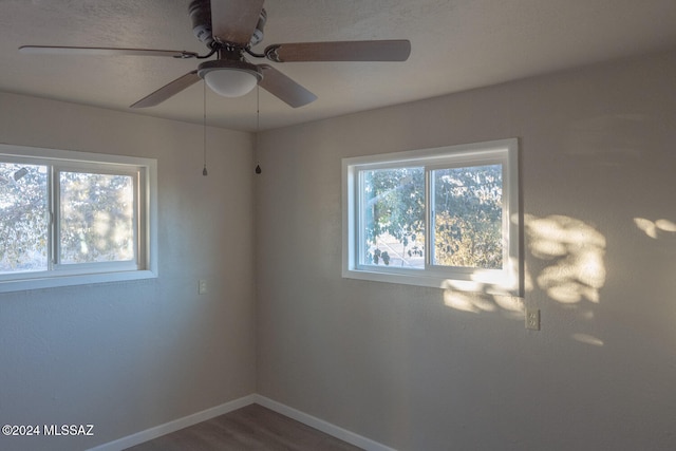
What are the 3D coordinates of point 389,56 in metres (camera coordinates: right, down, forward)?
(0.17, -0.55, 1.46)

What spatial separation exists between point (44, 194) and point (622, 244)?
337 centimetres

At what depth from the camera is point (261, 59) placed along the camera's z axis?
2.19 meters

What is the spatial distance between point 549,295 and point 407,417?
4.17ft

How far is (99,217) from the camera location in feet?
10.4

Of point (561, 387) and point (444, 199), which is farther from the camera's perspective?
point (444, 199)

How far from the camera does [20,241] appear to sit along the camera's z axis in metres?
2.81

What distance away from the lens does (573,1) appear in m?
1.58

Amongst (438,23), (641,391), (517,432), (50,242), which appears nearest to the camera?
(438,23)

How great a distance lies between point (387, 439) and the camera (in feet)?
10.1

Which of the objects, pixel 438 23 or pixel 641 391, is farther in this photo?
pixel 641 391

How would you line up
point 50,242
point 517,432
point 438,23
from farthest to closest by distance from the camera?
point 50,242
point 517,432
point 438,23

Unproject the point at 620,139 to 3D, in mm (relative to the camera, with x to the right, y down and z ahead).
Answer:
(1362, -412, 2170)

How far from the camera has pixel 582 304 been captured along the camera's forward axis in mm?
2281

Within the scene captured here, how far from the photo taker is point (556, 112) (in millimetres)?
2359

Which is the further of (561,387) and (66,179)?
(66,179)

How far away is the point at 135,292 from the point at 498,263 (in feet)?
8.24

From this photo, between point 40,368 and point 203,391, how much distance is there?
123cm

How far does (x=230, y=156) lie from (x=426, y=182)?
1.78 metres

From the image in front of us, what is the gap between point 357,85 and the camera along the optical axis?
2572mm

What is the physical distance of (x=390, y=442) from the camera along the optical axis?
3070mm

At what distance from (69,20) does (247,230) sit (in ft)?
8.05

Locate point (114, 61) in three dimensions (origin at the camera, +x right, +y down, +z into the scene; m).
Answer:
(-1.07, -0.78, 2.16)
